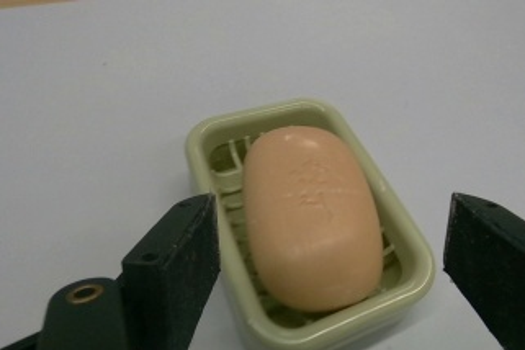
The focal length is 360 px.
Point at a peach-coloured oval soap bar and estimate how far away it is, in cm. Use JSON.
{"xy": [313, 216], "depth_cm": 14.2}
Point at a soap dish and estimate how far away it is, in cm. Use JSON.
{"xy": [404, 283], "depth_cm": 14.3}
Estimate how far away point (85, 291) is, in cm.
6.9
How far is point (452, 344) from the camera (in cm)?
16.0
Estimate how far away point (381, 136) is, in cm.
22.9
